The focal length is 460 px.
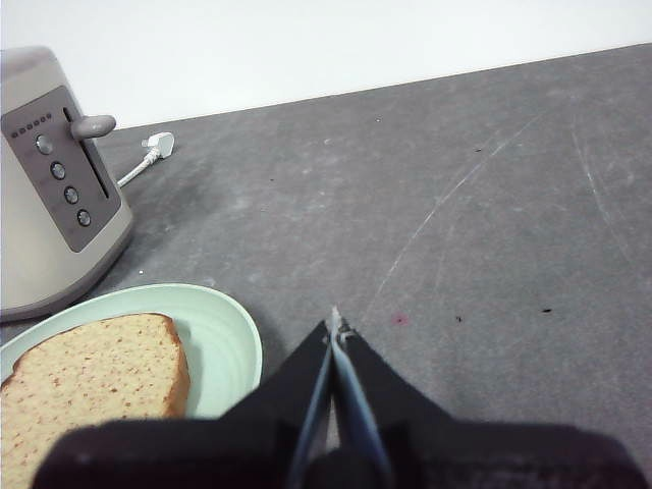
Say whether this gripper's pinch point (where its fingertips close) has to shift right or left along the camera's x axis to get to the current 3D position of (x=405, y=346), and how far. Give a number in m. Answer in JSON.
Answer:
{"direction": "right", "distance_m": 0.043}

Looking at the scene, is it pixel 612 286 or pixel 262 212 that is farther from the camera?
pixel 262 212

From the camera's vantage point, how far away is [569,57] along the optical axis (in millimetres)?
670

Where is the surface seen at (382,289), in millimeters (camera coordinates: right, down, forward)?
(34, 33, 323)

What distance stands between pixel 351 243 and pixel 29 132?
0.25 meters

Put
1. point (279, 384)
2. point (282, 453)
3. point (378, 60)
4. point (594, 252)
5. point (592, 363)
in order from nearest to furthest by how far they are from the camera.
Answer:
point (282, 453) → point (279, 384) → point (592, 363) → point (594, 252) → point (378, 60)

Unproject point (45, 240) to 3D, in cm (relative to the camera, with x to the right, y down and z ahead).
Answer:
(-21.4, -0.2, 34.3)

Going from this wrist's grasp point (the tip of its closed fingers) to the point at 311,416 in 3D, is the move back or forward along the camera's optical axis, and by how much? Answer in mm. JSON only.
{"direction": "back", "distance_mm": 46}

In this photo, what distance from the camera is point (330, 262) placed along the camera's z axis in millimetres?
364

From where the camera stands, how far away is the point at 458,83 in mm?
672

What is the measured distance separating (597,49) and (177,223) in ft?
2.08

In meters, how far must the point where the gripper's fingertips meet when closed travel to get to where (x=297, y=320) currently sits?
0.19

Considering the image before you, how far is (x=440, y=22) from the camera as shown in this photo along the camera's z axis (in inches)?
26.66

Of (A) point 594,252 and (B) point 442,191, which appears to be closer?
(A) point 594,252

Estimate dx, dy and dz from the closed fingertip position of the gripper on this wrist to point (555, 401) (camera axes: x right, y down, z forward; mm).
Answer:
(109, 52, 93)

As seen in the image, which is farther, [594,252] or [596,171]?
[596,171]

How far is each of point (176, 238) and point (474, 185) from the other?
287 millimetres

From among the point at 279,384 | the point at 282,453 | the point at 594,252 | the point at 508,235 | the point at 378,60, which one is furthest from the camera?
the point at 378,60

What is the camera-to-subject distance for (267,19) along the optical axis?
0.71 m

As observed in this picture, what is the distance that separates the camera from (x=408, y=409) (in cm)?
8.3

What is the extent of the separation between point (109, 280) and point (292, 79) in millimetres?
477

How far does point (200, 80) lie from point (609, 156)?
2.054 ft

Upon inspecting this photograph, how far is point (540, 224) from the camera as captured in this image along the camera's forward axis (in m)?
0.35

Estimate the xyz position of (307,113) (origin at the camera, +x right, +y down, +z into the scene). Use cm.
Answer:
(-4.1, -19.9, 70.4)

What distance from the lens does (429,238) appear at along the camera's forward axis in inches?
14.22

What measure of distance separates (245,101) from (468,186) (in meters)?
0.50

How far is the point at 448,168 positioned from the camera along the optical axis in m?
0.45
